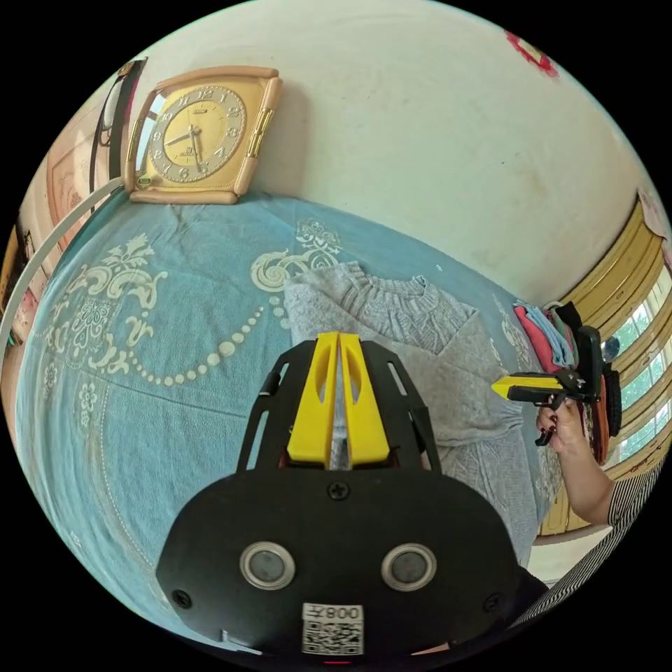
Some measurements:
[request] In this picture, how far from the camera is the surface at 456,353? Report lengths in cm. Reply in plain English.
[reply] Roughly 50.5 cm.
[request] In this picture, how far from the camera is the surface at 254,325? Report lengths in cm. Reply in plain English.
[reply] Roughly 36.3 cm.
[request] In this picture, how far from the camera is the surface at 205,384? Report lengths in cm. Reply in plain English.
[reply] Roughly 27.7 cm.
